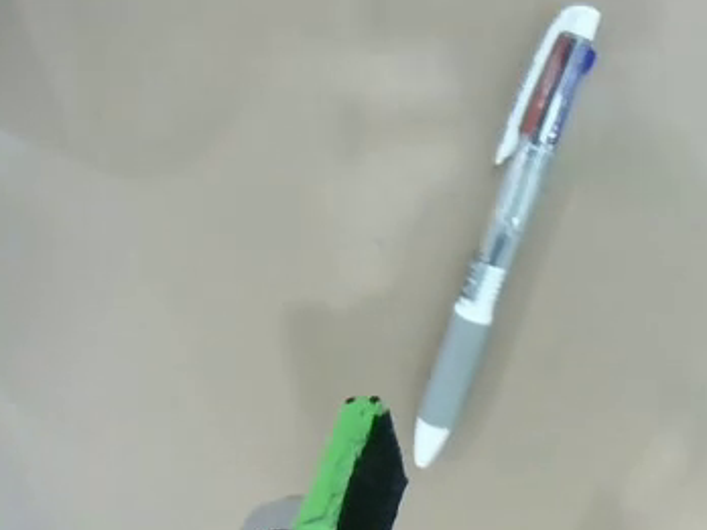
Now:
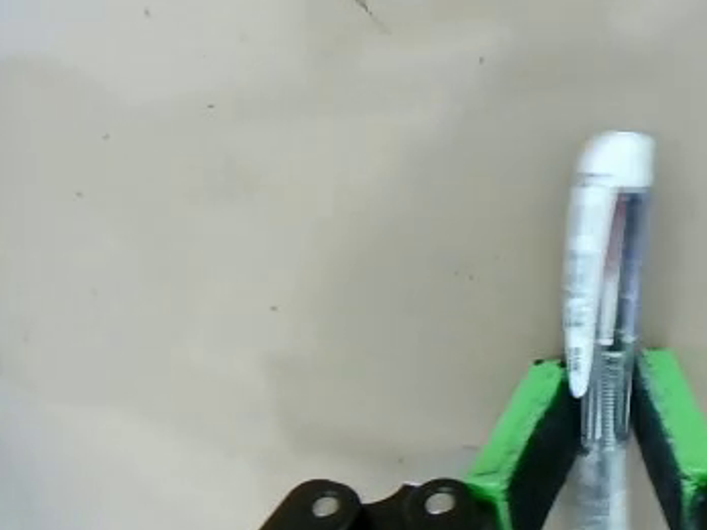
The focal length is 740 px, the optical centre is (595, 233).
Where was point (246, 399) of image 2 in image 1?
[275, 171]
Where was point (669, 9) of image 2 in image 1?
out of view
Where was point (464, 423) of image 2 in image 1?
[439, 207]
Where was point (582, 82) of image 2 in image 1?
out of view
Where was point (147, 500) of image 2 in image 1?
[151, 272]
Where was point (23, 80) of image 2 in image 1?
out of view
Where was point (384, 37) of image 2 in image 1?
out of view
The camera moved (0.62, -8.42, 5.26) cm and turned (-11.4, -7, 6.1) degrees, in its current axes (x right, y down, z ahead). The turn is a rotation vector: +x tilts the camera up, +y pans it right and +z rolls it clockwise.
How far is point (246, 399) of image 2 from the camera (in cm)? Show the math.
Match in image 1: (275, 171)
Lens distortion: too large to triangulate
Estimated depth ≈ 14.6 cm
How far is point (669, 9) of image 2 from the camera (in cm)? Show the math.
Match in image 1: out of view, so can't triangulate
Estimated depth ≈ 12.1 cm
